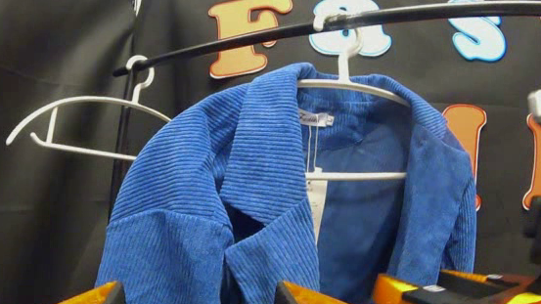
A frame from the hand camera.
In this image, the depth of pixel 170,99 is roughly ninety-seven centimetres.
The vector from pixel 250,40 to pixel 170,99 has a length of sixty-seven centimetres.
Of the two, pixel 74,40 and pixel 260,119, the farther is pixel 74,40.
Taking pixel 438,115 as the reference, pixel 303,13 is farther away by fifty-seven centimetres.
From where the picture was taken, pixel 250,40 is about thirty-seven centimetres away.
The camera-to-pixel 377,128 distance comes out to thirty-five centimetres.
